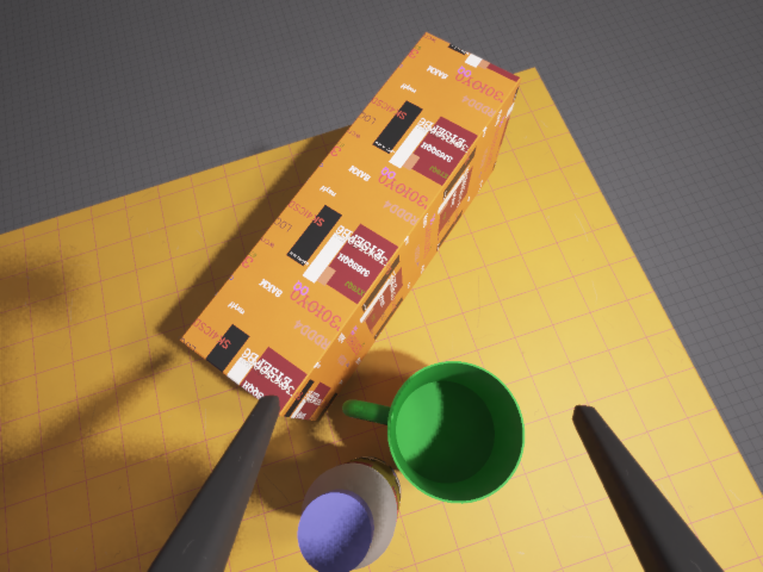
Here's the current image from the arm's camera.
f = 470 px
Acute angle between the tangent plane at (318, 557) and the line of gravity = 90°
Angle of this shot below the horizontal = 72°
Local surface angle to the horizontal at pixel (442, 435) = 0°
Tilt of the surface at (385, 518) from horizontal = 69°
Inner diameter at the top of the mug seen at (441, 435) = 6.9 cm
